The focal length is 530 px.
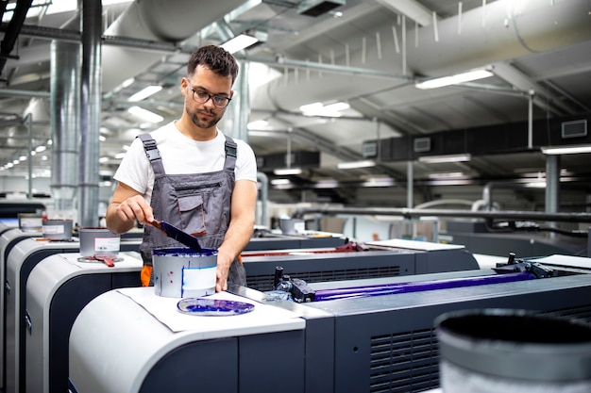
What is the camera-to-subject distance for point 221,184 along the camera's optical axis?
160 centimetres

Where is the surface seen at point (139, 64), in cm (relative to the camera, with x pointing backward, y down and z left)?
(-582, -144, 170)

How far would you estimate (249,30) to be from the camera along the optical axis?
484 cm

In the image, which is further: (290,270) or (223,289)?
(290,270)

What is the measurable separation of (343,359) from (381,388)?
0.13 m

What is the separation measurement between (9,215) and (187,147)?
4775 millimetres

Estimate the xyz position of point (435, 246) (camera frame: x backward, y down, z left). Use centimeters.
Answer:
(-276, 26, -72)

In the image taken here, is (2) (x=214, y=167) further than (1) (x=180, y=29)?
No

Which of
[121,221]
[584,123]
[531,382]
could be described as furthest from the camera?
[584,123]

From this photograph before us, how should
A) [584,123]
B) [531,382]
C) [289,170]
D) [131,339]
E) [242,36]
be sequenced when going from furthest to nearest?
1. [289,170]
2. [584,123]
3. [242,36]
4. [131,339]
5. [531,382]

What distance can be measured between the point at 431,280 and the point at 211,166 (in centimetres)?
76

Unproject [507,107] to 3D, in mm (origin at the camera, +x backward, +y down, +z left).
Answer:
(-8938, -1483, -3542)

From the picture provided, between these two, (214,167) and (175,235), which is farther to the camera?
(214,167)

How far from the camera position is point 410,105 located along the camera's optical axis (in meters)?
9.69

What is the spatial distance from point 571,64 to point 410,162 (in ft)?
13.6

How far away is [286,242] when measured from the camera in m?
3.29

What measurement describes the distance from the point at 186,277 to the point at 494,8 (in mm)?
4269

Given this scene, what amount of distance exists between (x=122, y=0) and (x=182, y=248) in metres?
5.41

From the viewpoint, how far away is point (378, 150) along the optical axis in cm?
1092

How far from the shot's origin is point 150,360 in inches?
34.4

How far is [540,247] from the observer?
4754 mm

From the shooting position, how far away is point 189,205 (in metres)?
1.54

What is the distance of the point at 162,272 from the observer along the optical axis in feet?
3.89
